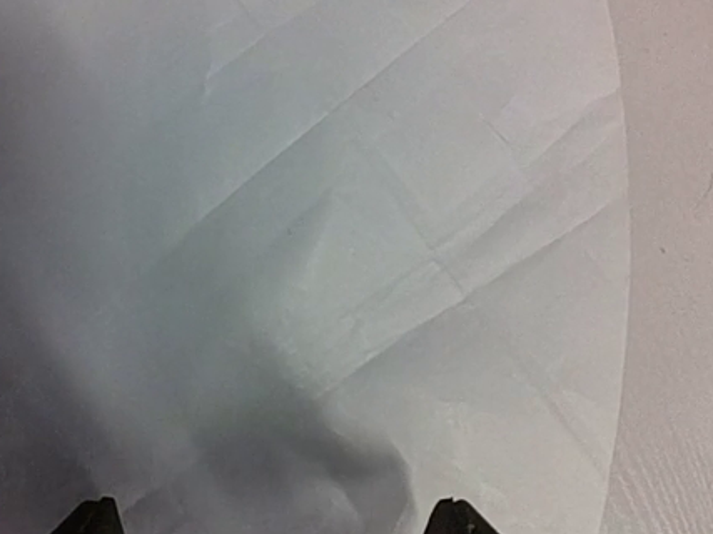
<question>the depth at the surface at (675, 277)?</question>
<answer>roughly 14.6 centimeters</answer>
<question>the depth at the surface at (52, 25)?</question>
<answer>roughly 8.8 centimeters</answer>
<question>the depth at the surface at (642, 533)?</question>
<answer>roughly 14.2 centimeters</answer>
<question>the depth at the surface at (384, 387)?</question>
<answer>roughly 11.1 centimeters</answer>
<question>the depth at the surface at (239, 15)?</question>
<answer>roughly 10.2 centimeters</answer>
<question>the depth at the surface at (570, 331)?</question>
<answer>roughly 13.0 centimeters</answer>
